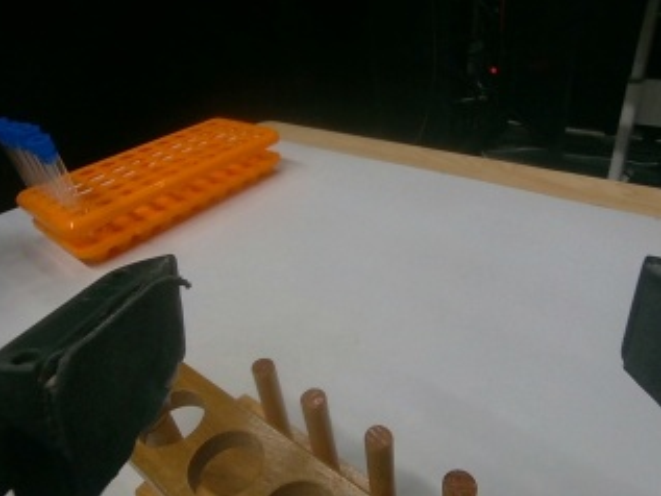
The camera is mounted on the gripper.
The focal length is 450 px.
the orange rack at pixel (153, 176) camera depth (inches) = 17.8
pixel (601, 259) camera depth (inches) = 12.8
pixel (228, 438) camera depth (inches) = 5.9
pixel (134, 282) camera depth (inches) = 3.0
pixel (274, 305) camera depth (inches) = 13.2
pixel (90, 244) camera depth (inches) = 15.9
